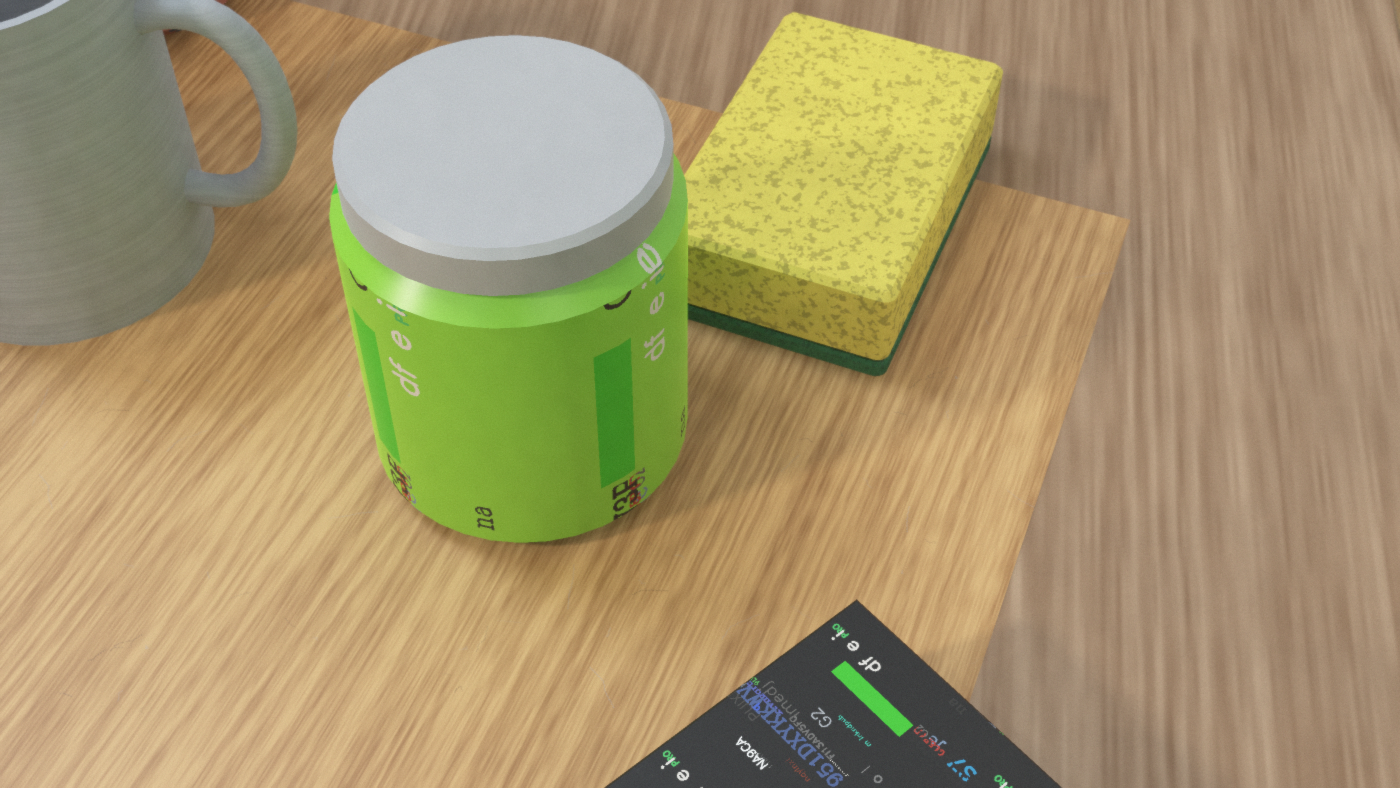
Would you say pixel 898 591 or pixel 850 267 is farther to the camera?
pixel 850 267

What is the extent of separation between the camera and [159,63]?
1.569ft

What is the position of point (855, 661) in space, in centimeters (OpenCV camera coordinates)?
(3.6, 6.1, 39.0)

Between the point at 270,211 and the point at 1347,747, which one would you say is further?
the point at 270,211

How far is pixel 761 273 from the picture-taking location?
1.587ft

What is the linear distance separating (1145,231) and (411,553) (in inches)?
9.89

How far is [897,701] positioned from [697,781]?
0.049 metres

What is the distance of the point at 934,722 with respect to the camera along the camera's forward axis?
380 mm

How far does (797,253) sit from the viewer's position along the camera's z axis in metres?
0.482

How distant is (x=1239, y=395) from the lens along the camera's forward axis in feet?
1.621

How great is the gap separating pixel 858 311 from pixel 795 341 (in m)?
0.027

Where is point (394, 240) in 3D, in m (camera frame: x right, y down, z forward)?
(-0.068, -0.034, 0.381)

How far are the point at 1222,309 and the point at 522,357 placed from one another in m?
0.234

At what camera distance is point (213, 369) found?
0.497 metres

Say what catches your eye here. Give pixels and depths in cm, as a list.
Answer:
- mug (114, 161): 47.0 cm

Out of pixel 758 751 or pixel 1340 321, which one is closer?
pixel 758 751

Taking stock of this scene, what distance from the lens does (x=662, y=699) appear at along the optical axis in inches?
16.78

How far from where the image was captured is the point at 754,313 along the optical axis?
1.630 ft
